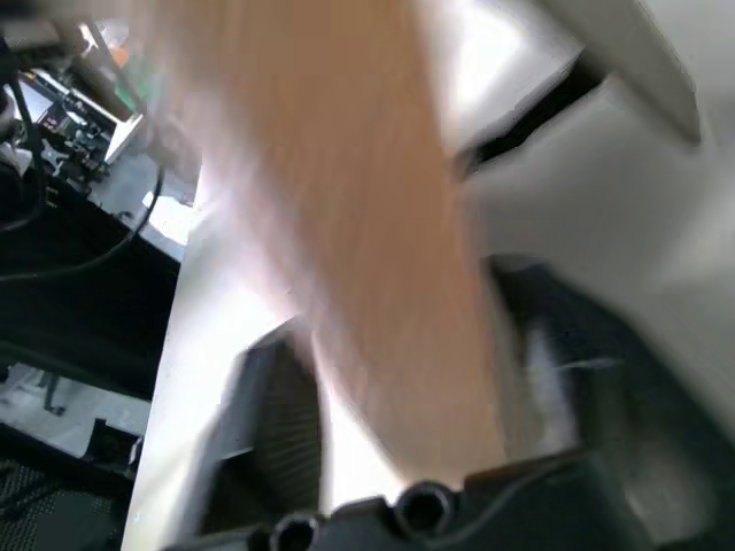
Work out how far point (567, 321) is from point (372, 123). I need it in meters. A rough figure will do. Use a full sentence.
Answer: The Euclidean distance from point (567, 321) to point (372, 123) measures 0.05 meters.
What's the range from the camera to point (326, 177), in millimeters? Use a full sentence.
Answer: The camera is separated from point (326, 177) by 93 millimeters.
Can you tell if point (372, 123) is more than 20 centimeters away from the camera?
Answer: No
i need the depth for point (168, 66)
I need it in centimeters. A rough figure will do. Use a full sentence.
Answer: Point (168, 66) has a depth from the camera of 8 centimeters.
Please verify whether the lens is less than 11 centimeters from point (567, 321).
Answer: Yes
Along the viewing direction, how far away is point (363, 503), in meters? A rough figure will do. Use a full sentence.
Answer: From the lens, point (363, 503) is about 0.07 meters away.
